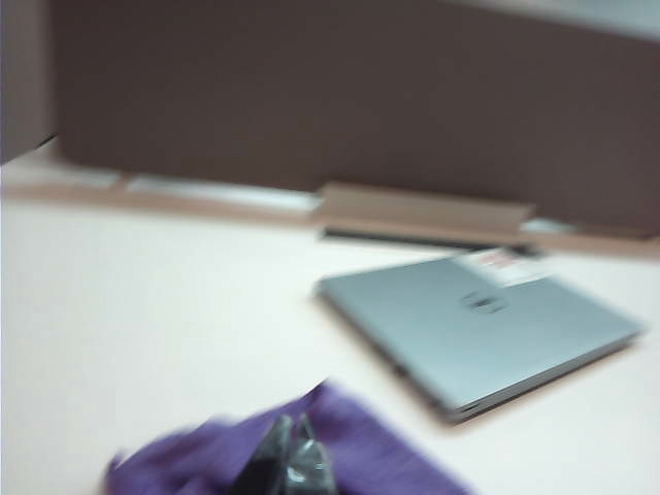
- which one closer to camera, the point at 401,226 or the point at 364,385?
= point at 364,385
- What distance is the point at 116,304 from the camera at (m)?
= 0.466
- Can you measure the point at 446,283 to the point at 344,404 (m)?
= 0.268
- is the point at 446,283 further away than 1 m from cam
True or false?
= false
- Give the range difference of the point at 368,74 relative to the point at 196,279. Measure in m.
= 0.173
